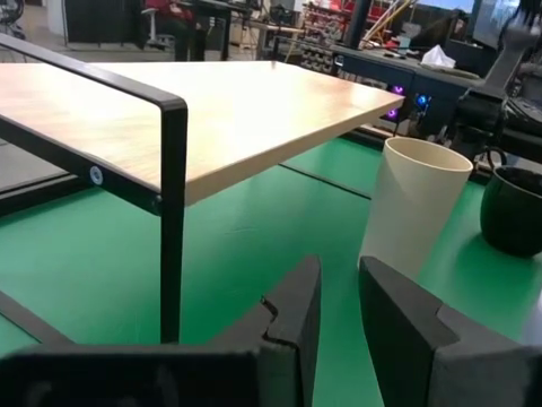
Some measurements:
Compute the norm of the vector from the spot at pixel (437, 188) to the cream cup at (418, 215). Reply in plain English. About 0.029 metres apart.
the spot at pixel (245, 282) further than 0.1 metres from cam Yes.
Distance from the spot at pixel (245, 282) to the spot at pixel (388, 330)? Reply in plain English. They're about 0.248 metres apart.
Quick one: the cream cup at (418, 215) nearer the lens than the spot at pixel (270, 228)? Yes.
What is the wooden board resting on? The wooden board is resting on a black metal frame.
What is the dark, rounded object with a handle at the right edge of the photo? A black mug
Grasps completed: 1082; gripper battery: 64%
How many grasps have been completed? 1082 grasps have been completed.
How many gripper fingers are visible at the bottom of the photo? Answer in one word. Two
